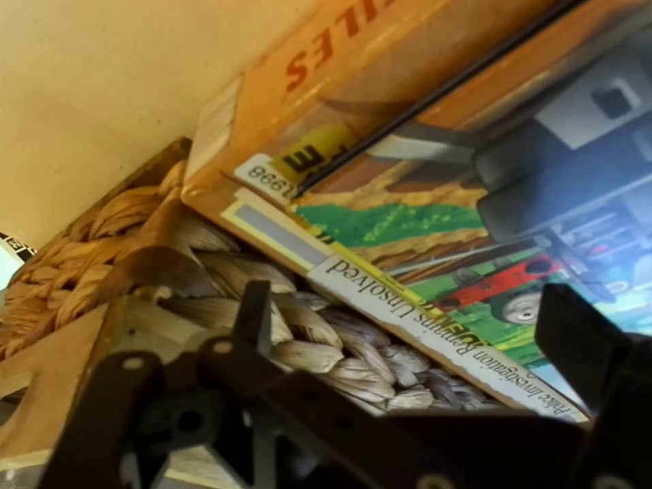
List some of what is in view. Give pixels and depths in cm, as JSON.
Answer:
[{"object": "basket", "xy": [43, 407], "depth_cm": 15.2}, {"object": "book", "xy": [549, 204], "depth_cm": 15.5}]

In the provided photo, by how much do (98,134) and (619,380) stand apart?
0.203 metres

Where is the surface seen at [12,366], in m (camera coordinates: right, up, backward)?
(-0.127, -0.049, -0.197)

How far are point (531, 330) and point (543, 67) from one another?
130 mm

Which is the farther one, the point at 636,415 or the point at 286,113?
the point at 286,113

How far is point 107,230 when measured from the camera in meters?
0.202

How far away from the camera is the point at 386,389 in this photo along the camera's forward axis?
0.754 feet

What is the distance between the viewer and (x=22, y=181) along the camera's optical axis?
23.2cm

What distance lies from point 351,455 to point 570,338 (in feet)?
0.306

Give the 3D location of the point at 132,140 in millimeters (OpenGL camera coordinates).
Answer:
(-83, 44, -211)

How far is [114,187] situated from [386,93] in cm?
15.0

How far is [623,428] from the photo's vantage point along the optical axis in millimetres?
84

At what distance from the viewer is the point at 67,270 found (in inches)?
8.24

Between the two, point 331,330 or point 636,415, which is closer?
point 636,415

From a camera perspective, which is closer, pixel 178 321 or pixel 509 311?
pixel 178 321

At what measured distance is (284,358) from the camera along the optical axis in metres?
0.191

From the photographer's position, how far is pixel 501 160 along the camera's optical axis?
0.462 ft

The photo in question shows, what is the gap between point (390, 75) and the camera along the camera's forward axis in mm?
128
